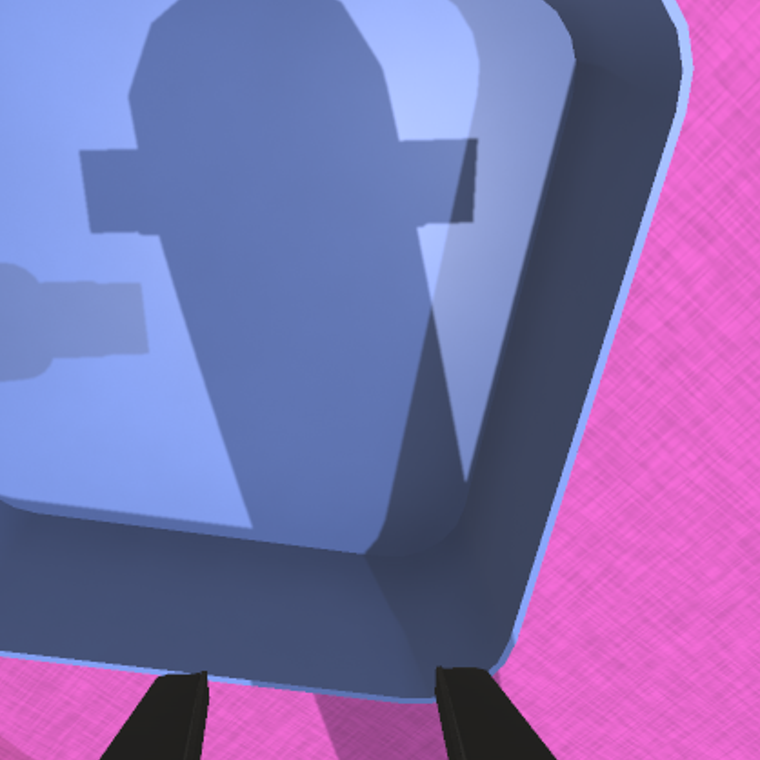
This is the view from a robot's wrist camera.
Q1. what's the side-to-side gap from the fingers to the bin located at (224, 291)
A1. 3.0 centimeters to the left

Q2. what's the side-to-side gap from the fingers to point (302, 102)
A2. 0.3 centimeters to the left

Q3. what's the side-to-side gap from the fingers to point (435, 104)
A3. 3.9 centimeters to the right

